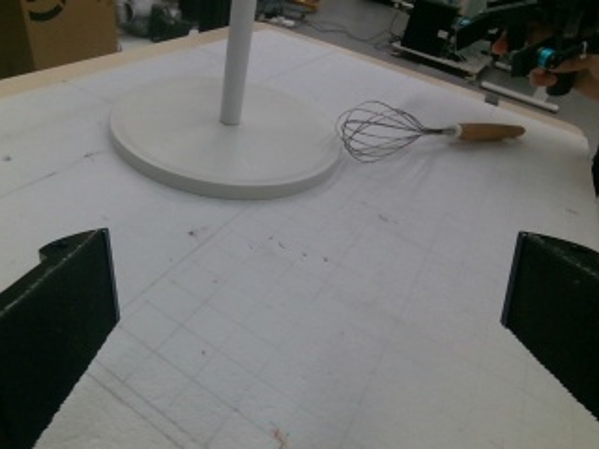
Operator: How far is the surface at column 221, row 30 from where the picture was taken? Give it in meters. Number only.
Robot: 0.646
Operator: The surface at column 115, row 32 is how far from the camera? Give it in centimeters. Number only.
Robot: 173.8
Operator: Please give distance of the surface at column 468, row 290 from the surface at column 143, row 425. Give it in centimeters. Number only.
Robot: 21.1
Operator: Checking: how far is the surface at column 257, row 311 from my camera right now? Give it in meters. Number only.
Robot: 0.220
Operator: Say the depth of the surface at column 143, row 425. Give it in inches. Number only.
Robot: 6.3
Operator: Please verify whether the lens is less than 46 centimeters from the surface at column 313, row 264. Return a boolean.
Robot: True
